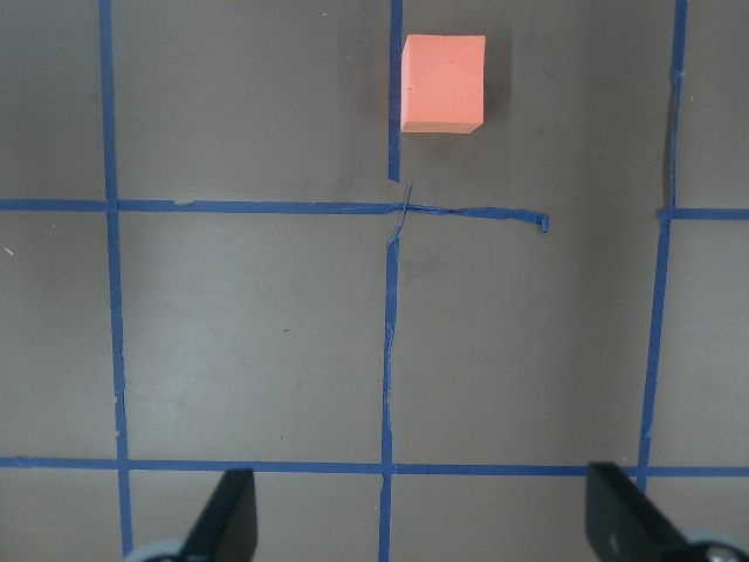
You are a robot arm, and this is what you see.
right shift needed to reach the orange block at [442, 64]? Yes
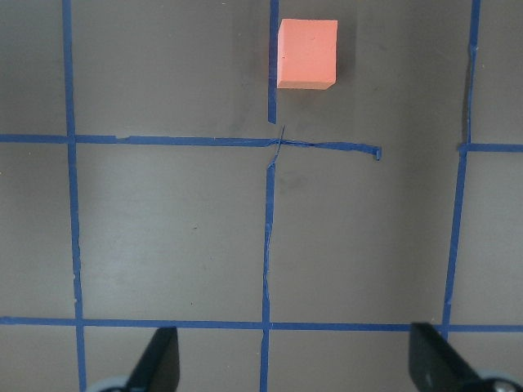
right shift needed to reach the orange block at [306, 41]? Yes
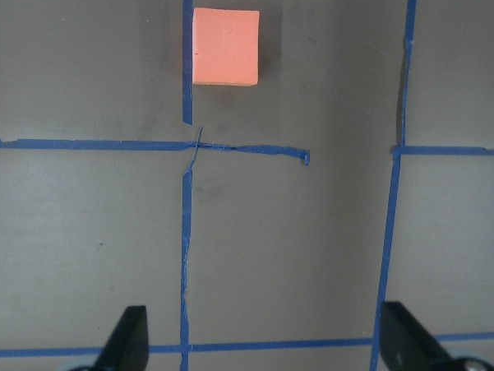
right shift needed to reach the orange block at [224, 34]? No
